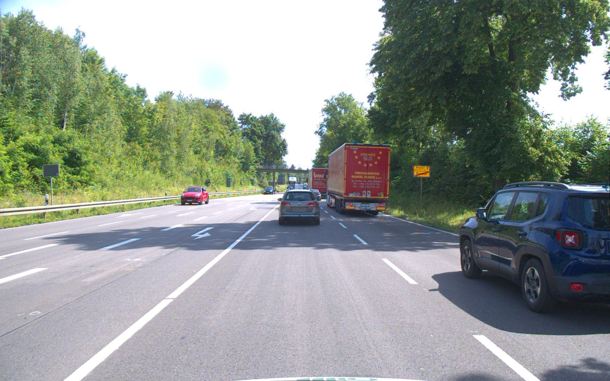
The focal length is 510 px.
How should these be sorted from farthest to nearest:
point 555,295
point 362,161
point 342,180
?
point 342,180 → point 362,161 → point 555,295

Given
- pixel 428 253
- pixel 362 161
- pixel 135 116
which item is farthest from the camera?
pixel 135 116

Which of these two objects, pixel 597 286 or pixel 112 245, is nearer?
pixel 597 286

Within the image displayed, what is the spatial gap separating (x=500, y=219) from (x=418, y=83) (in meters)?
14.8

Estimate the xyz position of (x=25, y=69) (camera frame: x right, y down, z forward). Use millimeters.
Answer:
(-21000, -8305, 37883)

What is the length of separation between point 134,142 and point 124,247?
2272 inches

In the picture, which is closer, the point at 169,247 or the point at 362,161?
the point at 169,247

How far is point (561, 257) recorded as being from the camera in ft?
20.2

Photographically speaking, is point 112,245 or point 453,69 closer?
point 112,245

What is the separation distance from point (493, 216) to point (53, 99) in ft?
141

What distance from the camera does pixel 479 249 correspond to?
8851 millimetres

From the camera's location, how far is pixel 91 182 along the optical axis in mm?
43533

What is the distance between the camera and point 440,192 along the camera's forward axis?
122 feet

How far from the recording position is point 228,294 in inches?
297

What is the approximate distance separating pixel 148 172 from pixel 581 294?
61.5 metres

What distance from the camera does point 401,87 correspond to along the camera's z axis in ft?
76.4

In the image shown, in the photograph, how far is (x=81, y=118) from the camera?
4990cm

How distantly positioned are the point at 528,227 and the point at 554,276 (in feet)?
3.05

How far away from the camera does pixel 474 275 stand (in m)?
9.28

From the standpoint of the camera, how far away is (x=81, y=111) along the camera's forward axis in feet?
162

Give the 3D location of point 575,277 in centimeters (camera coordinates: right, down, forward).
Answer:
(303, 97, 586)

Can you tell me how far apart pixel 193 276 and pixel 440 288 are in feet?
13.8

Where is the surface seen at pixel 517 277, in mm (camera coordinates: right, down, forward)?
(2984, 1230, 7392)
